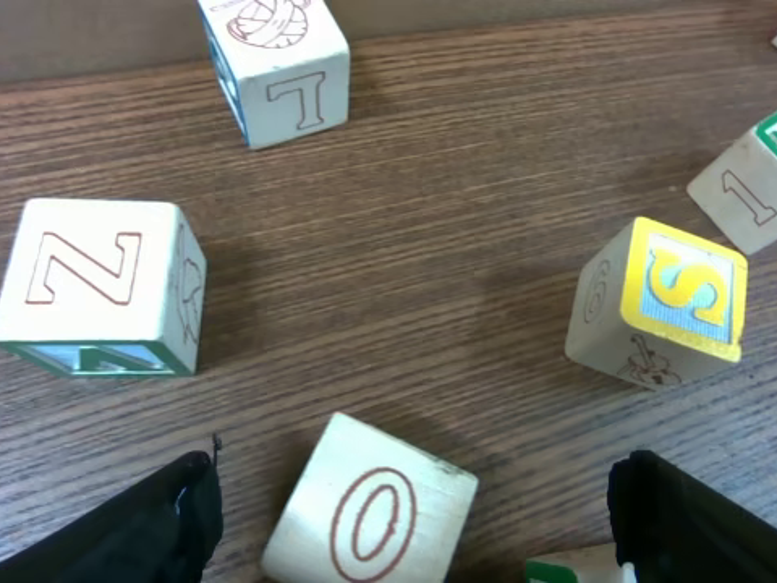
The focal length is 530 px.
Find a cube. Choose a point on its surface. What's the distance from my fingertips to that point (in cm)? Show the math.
Where the fingertips would meet: pixel (417, 479), depth ≈ 9.5 cm
Cube: pixel (658, 318), depth ≈ 11.5 cm
Ahead = object depth − fingertip depth = 11.5 − 9.5 = 2.0 cm
Right of the fingertips ≈ 5.3 cm
Down from the fingertips ≈ -2.8 cm
Straight-line distance = √(ahead² + right² + down²) = √(2.0² + 5.3² + (-2.8)²) = 6.3 cm
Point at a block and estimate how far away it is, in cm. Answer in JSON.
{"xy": [101, 300], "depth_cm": 10.1}
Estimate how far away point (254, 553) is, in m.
0.116
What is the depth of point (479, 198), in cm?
16.2
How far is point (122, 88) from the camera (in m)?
0.156
